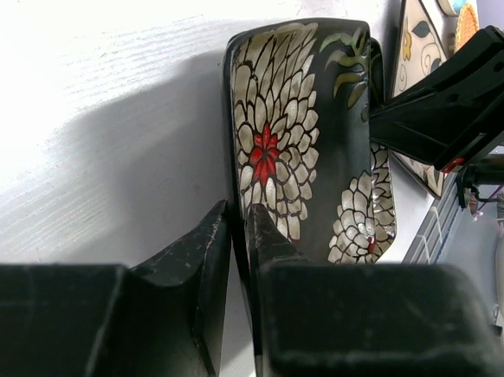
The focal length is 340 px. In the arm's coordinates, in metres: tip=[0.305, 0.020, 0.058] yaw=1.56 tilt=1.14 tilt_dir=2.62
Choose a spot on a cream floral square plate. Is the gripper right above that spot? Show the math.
Cream floral square plate: pixel (420, 50)
Where the gripper would land: (176, 205)
Offset right in the image ~ 0.359 m
Offset up in the image ~ 0.185 m
Image right, in the arm's axes = (cos(yaw), sin(yaw)) = (cos(1.56), sin(1.56)) = (0.011, 1.000)
Image up, in the arm's axes = (-sin(yaw), cos(yaw)) = (-1.000, 0.011)
Move = offset right * image right + offset up * image up = 0.359 * (0.011, 1.000) + 0.185 * (-1.000, 0.011) = (-0.181, 0.361) m
New position = tip + move = (0.305, 0.020) + (-0.181, 0.361) = (0.124, 0.381) m
Distance to move = sqrt((-0.181)**2 + 0.361**2) = 0.404 m
Lined up (within 0.02 m)? 0.404 >= 0.02, so no
